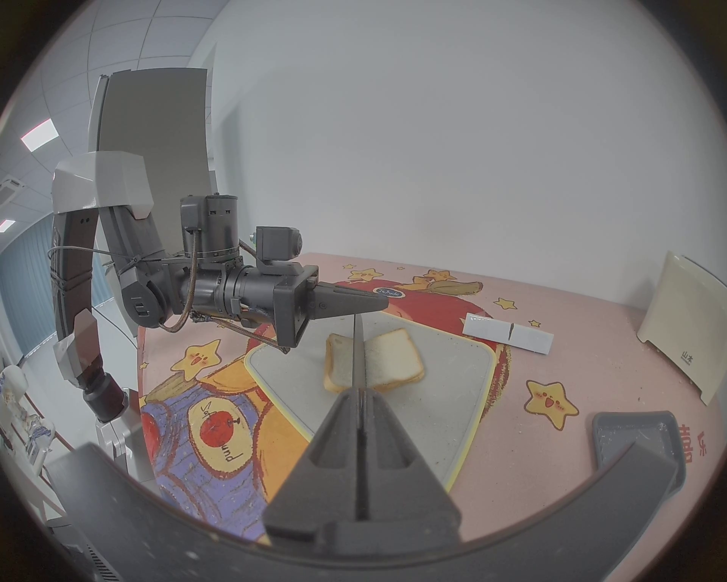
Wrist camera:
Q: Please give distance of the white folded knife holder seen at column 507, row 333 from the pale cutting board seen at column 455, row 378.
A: 9.7 cm or so.
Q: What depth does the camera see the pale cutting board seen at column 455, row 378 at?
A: 17.6 cm, roughly.
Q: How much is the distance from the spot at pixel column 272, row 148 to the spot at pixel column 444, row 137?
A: Around 67.4 cm, point to point.
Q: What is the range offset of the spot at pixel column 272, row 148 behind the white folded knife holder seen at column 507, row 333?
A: The spot at pixel column 272, row 148 is farther by 45.0 cm.
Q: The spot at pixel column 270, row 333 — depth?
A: Looks like 27.4 cm.
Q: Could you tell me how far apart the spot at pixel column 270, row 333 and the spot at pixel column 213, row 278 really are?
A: It comes to 13.8 cm.
